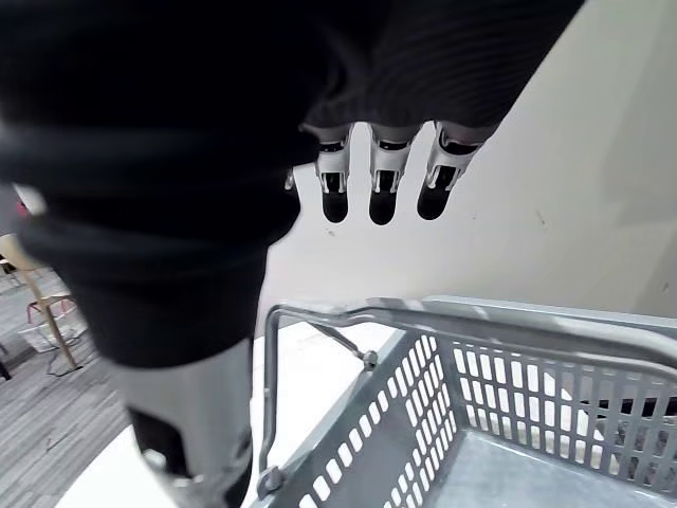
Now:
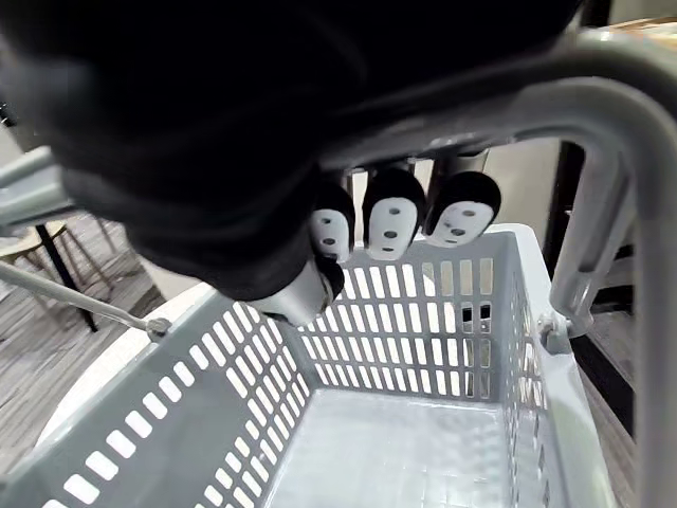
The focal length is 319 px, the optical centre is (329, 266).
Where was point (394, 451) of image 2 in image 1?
out of view
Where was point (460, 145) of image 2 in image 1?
on the gripper
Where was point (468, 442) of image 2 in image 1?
out of view
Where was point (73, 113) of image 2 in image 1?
on the gripper
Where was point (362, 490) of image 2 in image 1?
out of view
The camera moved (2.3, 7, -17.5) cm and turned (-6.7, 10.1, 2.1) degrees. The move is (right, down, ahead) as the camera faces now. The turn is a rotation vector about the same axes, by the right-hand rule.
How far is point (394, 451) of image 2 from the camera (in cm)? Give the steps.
In image 1: out of view, so can't triangulate
Estimated depth ≈ 30.7 cm
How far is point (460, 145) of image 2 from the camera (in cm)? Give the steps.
In image 1: it moves with the camera, so can't triangulate
Estimated depth ≈ 6.0 cm
